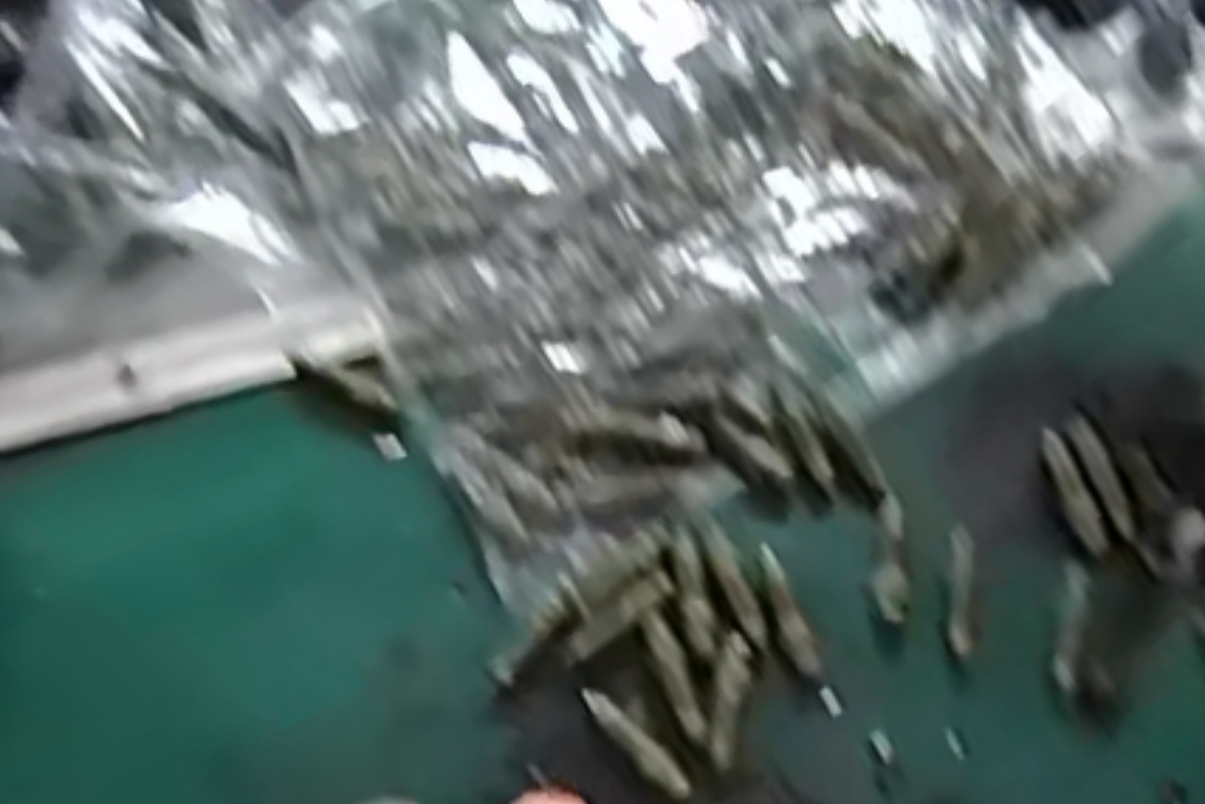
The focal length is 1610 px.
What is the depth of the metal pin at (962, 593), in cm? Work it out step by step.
Edge pixels: (961, 523), (961, 663)
Physical size ≈ 3.2 cm
Size in the image = 663 - 523 = 140 px
Depth = focal length · physical size / size in the image = 1610 · 3.2 / 140 = 36.8 cm
